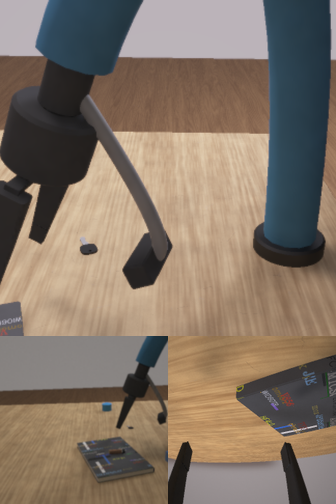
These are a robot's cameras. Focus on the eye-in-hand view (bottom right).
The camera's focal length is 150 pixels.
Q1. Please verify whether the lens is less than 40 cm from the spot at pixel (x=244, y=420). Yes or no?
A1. yes

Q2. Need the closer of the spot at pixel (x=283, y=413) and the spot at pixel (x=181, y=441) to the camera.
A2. the spot at pixel (x=283, y=413)

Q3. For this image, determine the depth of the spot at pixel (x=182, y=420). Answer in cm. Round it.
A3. 23 cm

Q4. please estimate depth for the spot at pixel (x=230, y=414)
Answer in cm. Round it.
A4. 22 cm

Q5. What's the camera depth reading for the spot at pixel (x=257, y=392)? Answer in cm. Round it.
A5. 14 cm

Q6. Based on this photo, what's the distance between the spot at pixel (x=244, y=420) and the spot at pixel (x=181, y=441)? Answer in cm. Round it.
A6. 23 cm

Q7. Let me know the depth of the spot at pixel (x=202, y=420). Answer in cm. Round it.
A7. 24 cm

